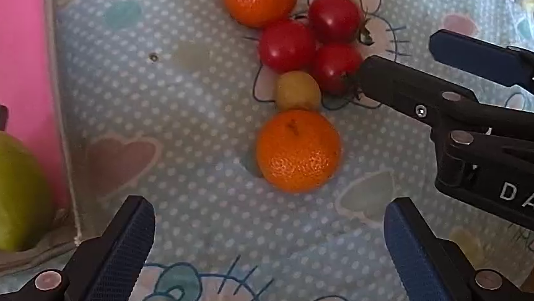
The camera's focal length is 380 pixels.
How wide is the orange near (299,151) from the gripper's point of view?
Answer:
0.039 metres
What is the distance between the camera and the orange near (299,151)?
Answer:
0.165 metres
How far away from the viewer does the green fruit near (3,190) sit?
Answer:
0.110 metres
